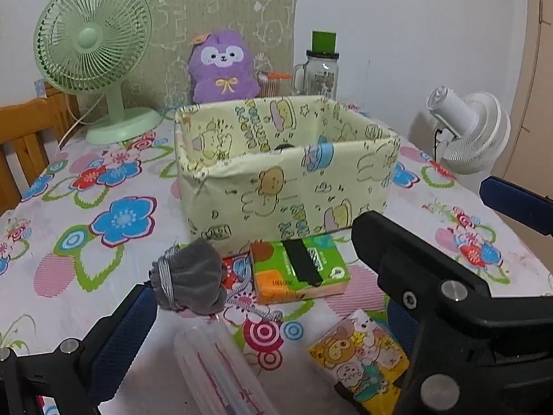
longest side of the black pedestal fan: no black pedestal fan in view
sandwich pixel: sandwich not found
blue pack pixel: not in view
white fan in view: yes
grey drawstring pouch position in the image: (190, 276)
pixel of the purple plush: (225, 68)
